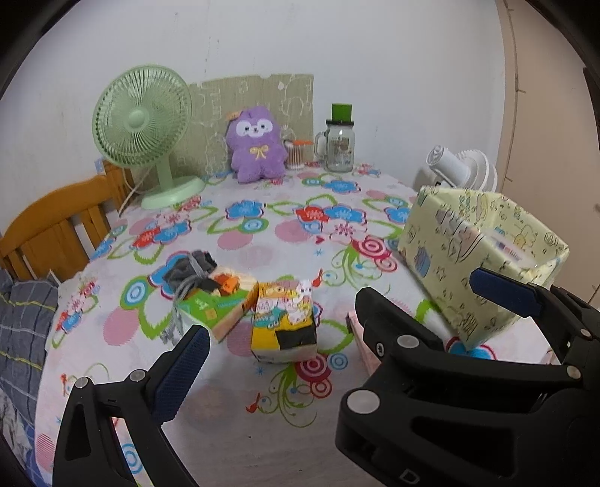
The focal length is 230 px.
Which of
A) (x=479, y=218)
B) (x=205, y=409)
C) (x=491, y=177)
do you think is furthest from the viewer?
(x=491, y=177)

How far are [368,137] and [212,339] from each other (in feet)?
2.49

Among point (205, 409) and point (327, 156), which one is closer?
point (205, 409)

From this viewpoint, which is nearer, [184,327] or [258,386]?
[258,386]

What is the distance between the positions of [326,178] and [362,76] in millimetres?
406

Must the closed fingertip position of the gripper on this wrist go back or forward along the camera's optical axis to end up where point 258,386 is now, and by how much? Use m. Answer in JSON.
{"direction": "forward", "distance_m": 0.034}

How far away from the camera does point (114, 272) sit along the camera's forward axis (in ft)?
0.89

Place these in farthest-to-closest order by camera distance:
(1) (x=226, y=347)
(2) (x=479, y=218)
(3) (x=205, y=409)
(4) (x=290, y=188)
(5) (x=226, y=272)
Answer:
(4) (x=290, y=188) → (2) (x=479, y=218) → (5) (x=226, y=272) → (1) (x=226, y=347) → (3) (x=205, y=409)

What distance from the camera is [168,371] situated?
0.07 m

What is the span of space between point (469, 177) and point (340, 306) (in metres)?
0.77

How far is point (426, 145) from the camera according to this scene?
748 mm

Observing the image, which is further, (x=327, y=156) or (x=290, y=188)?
(x=327, y=156)

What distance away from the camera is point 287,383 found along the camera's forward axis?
16.6 cm

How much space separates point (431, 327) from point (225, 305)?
0.20 meters

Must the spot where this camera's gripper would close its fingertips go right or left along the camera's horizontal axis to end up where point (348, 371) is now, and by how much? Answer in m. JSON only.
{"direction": "right", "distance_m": 0.038}

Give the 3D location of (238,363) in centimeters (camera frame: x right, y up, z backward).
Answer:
(-5.4, -8.7, -17.9)

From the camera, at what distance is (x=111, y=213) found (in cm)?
54.4

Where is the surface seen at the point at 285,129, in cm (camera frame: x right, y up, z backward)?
(-4.9, 39.0, -60.2)

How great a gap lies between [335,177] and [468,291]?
45.6cm

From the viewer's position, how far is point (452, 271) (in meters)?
0.19

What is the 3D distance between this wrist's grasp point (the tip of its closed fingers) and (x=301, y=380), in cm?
7.2

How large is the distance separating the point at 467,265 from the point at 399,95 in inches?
29.80

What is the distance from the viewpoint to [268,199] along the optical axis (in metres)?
0.44

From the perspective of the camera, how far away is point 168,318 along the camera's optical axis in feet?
0.70

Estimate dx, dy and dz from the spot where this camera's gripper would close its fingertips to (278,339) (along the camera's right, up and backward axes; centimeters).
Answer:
(-1.8, -2.6, -4.2)

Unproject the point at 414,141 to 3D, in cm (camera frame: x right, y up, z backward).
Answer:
(43.5, 46.6, -72.7)

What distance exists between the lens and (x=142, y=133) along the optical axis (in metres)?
0.31
